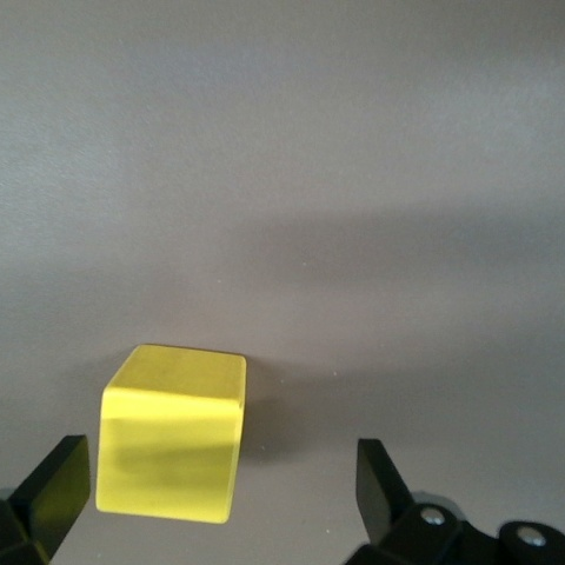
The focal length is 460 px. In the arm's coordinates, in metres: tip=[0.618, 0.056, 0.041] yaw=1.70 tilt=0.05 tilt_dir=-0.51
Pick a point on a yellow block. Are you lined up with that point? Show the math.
Yellow block: at (172, 417)
Where the gripper would land: (227, 450)
Gap right in the picture: about -0.019 m
Gap up in the picture: about 0.015 m
Picture right, in the arm's axes = (cos(yaw), sin(yaw)) = (cos(1.70), sin(1.70)) = (-0.129, 0.992)
Picture up, in the arm's axes = (-sin(yaw), cos(yaw)) = (-0.992, -0.129)
Move = gap right * picture right + gap up * picture up = -0.019 * (-0.129, 0.992) + 0.015 * (-0.992, -0.129) = (-0.012, -0.021) m
New position = tip + move = (0.618, 0.056) + (-0.012, -0.021) = (0.606, 0.035) m
Distance to move = sqrt((-0.012)^2 + (-0.021)^2) = 0.024 m
Lined up (within 0.02 m)? 0.024 >= 0.02, so no
